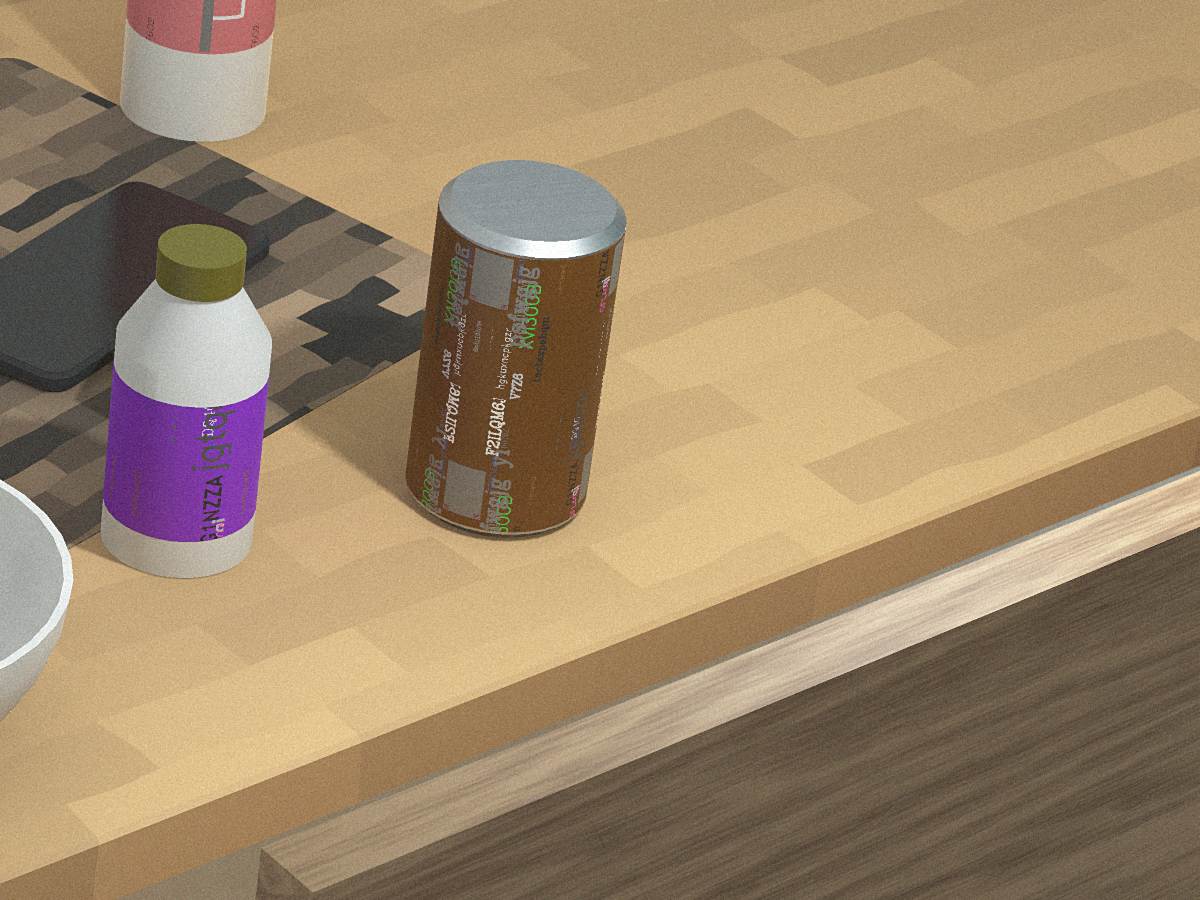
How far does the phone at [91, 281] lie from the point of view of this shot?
About 1.69 meters
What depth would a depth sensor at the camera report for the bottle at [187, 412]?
About 1.51 meters
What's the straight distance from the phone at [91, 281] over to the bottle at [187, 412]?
About 0.20 meters
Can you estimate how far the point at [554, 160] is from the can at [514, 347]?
About 0.30 meters
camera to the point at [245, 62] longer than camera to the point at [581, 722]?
Yes
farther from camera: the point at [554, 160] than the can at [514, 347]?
Yes
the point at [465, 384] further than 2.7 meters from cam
No
